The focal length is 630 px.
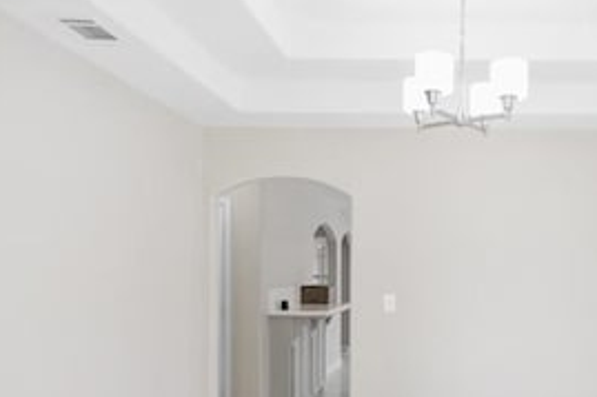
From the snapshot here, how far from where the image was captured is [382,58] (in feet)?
12.3

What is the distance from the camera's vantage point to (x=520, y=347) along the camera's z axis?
4.11 meters

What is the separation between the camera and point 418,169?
174 inches

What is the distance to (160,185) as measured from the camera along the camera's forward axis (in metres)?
4.20

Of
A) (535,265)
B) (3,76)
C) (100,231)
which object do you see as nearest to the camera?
(3,76)

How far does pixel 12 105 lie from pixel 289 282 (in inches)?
167

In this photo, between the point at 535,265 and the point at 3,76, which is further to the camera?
the point at 535,265

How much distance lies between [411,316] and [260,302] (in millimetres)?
1981

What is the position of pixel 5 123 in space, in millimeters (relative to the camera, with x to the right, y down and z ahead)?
(-1087, -267, 2870)

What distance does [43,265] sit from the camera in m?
3.05

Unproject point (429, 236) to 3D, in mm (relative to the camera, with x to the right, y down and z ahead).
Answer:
(937, 267, 4353)

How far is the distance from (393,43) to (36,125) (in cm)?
185

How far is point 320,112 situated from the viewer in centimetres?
423

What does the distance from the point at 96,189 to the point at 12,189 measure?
63 centimetres

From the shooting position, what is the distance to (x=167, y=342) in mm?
4196

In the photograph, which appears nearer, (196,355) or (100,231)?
(100,231)

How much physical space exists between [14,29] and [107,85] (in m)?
0.71

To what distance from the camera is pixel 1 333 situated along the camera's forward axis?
2762 mm

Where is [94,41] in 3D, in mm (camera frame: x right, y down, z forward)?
(-842, -670, 3195)

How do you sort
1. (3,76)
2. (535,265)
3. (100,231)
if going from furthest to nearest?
(535,265) → (100,231) → (3,76)

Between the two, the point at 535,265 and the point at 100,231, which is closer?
the point at 100,231

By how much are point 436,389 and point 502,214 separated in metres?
1.33

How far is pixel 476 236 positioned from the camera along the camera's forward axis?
427 centimetres
